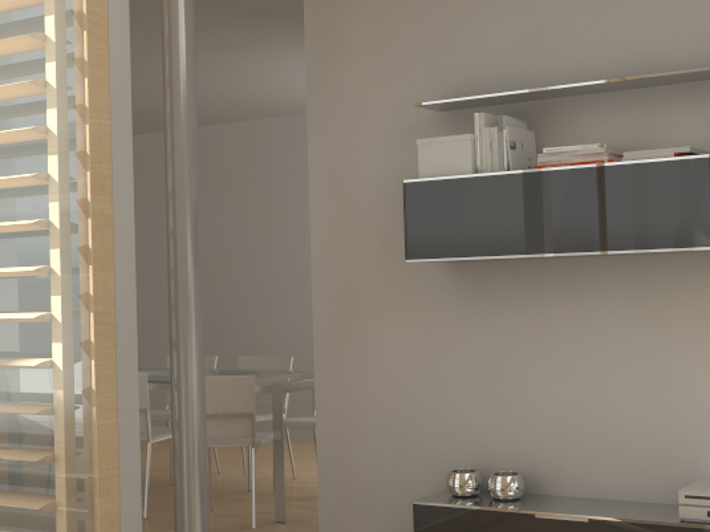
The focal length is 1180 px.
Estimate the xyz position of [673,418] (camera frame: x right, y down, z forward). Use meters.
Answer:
(1.13, 0.54, 4.14)

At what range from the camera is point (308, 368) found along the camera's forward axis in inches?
382

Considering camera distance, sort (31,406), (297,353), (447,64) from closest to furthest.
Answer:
1. (31,406)
2. (447,64)
3. (297,353)

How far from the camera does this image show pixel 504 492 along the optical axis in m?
4.31

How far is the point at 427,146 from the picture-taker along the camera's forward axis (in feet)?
14.3

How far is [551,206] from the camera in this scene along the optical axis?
4075 mm

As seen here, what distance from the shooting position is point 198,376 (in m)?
4.23

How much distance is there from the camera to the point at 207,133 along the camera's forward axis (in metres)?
10.3

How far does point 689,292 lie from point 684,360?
240 millimetres

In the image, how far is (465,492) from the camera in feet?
14.5

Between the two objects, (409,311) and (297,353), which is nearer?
(409,311)

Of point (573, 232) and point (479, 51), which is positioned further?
point (479, 51)

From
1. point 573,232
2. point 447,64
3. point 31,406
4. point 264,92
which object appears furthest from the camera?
point 264,92

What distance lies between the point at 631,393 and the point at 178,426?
1.63 metres

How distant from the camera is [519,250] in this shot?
13.6 feet

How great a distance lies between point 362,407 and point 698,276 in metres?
1.51

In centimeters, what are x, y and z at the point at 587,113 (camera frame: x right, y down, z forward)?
(86, -56, 432)

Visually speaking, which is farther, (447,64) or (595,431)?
(447,64)

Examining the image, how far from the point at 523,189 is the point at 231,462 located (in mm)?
5080

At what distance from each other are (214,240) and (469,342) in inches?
234

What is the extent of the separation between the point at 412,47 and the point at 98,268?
162 centimetres

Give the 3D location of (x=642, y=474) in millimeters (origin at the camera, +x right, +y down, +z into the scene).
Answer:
(1035, 748, 4205)

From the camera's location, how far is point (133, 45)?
6866mm
